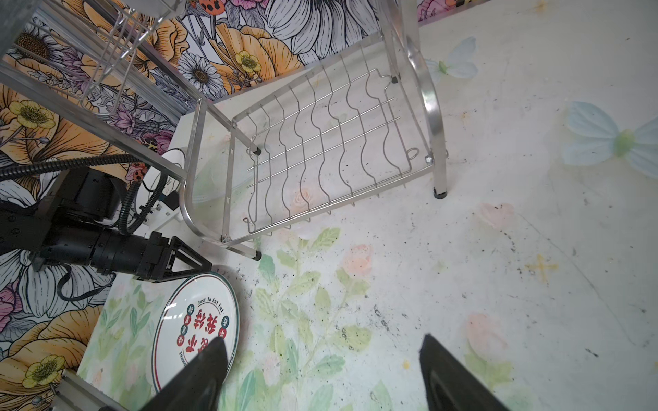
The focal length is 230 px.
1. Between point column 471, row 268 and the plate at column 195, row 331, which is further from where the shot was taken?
The plate at column 195, row 331 is farther.
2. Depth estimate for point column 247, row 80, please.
Approximately 0.638 meters.
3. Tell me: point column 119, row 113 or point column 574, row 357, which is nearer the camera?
Closer: point column 574, row 357
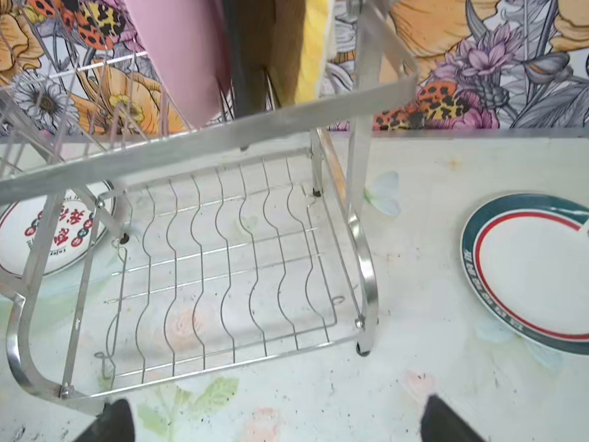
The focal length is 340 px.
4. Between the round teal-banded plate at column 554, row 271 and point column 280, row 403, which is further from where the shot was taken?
The round teal-banded plate at column 554, row 271 is farther.
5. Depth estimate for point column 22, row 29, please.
Approximately 0.513 meters.
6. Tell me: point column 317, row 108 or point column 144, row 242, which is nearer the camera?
Closer: point column 317, row 108
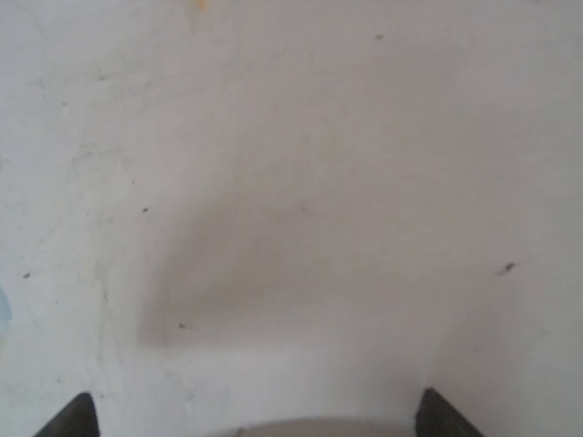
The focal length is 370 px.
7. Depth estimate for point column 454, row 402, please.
Approximately 0.103 meters.
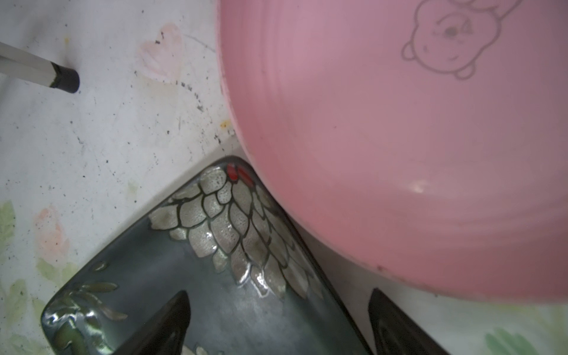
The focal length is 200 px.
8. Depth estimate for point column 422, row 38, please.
Approximately 0.089 meters.
